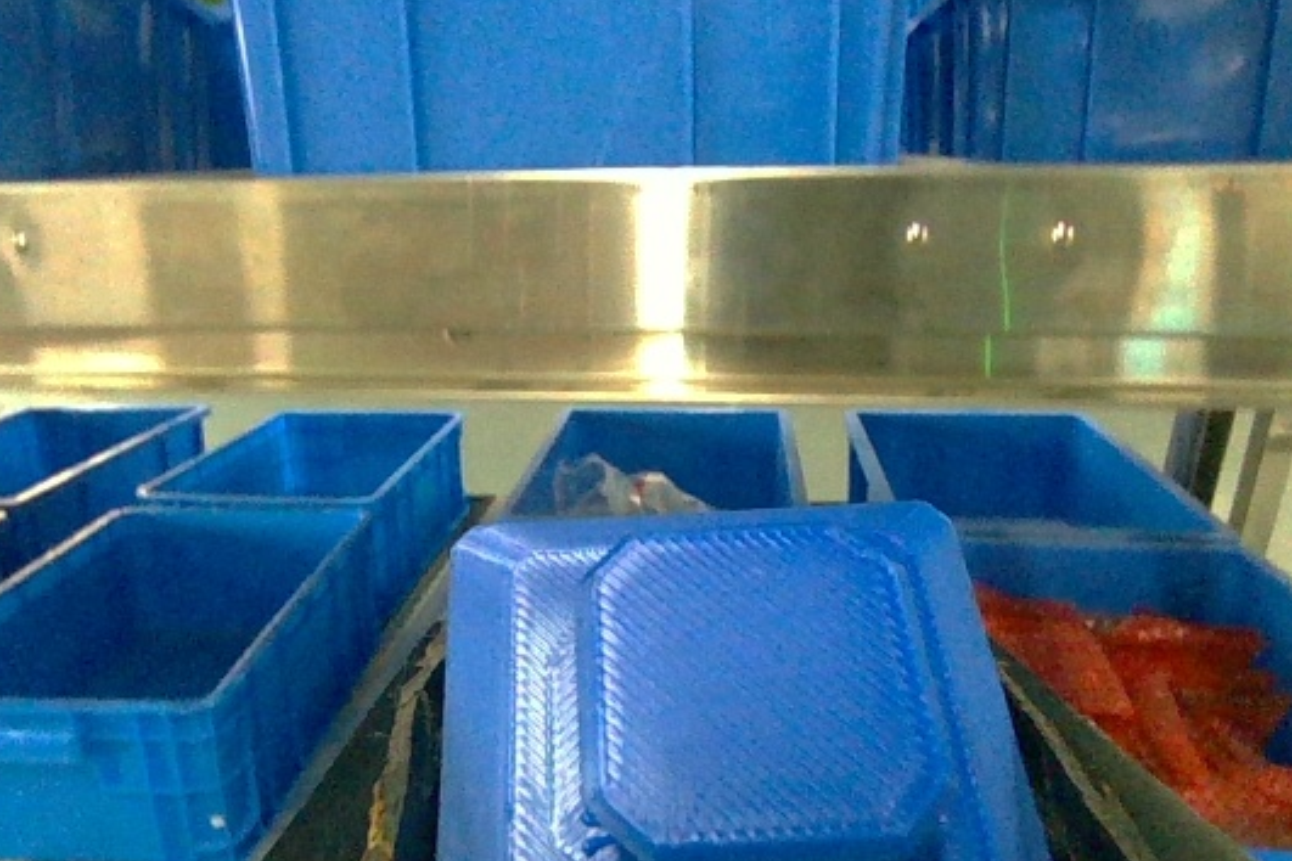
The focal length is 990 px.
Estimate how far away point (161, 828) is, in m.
0.776
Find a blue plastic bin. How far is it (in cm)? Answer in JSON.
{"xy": [736, 777], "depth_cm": 6.4}
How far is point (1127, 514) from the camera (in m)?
1.237
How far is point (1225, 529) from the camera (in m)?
1.019
